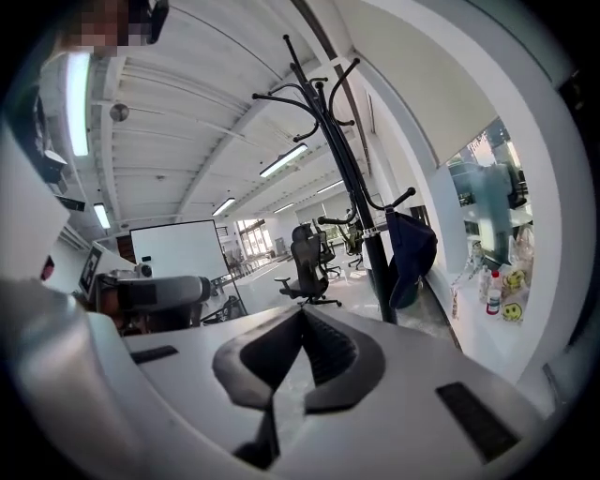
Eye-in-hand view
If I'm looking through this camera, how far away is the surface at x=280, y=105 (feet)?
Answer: 5.3
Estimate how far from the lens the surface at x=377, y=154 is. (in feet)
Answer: 7.5
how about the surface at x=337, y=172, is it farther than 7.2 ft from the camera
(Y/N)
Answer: Y
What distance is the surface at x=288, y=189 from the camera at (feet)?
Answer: 14.6
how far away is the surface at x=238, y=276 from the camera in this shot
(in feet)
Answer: 13.3
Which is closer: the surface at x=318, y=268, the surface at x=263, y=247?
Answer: surface at x=318, y=268
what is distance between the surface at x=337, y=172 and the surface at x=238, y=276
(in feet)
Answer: 14.3
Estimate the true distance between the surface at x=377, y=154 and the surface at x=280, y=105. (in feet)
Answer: 6.3
